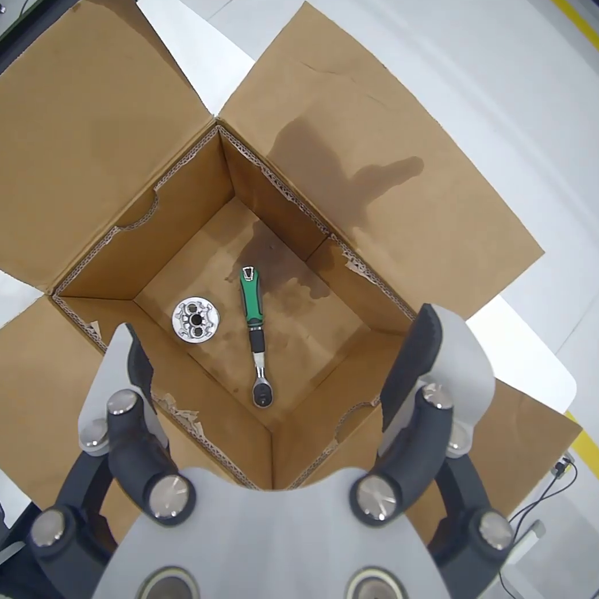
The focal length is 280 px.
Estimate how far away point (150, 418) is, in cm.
8.4
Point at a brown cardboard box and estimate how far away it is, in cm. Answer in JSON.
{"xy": [100, 184], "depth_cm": 23.1}
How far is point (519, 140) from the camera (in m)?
1.166
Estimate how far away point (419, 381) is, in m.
0.075
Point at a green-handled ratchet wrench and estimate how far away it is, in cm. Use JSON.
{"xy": [249, 275], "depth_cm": 38.3}
